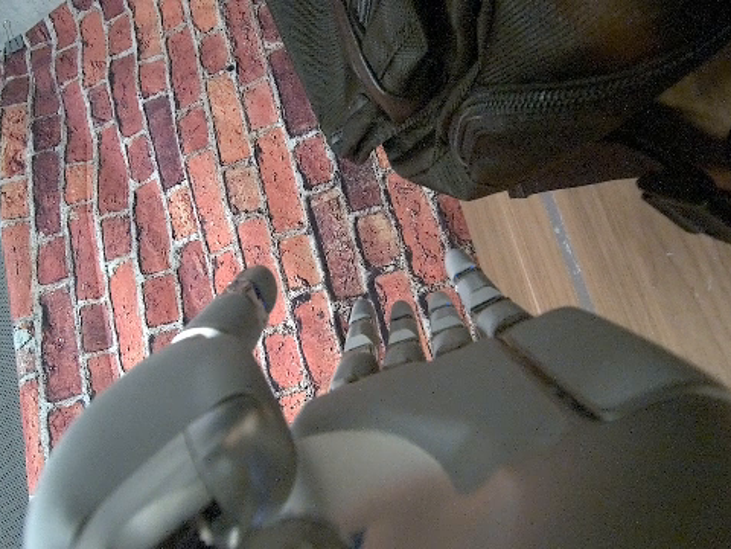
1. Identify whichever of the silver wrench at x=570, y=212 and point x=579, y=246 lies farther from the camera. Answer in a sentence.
I can't see the silver wrench here.
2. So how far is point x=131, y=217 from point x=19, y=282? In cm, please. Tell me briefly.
About 24.0 centimeters, straight-line.
